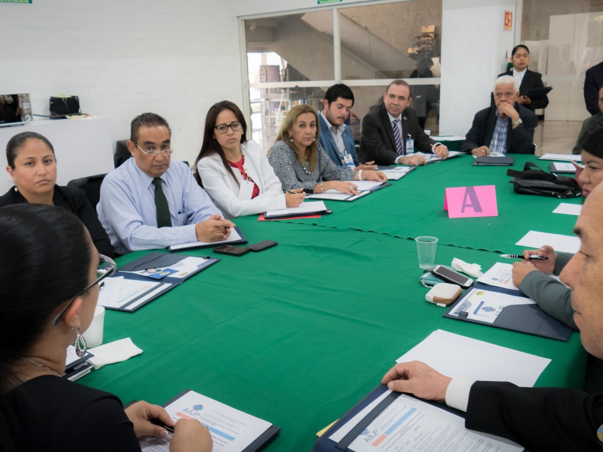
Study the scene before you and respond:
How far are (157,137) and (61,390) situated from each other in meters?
1.96

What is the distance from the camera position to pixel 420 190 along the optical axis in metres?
3.40

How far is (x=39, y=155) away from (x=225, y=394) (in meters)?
1.87

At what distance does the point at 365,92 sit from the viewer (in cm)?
725

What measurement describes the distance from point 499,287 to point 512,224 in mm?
891

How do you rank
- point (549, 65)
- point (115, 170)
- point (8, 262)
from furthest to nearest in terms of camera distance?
point (549, 65) → point (115, 170) → point (8, 262)

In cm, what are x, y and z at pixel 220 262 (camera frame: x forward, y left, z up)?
(214, 33, -15)

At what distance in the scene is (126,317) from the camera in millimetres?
1673

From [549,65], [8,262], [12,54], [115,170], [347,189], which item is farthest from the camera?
[549,65]

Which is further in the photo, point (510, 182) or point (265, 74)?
point (265, 74)

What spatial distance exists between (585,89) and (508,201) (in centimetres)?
364

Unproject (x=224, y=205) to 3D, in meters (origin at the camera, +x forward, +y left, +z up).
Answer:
(3.04, 0.45, 0.12)

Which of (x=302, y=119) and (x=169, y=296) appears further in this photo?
(x=302, y=119)

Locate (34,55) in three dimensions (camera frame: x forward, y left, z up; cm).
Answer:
(545, 280, 179)

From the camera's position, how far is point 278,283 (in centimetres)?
189

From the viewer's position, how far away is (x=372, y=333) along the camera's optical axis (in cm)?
149

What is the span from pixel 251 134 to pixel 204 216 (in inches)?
220

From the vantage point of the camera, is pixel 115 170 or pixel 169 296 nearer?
pixel 169 296

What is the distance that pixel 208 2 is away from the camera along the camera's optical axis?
7.31m

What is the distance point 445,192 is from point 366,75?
467 centimetres

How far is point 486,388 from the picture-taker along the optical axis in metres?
1.07

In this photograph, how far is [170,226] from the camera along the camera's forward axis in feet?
8.94

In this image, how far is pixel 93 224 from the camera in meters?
2.60
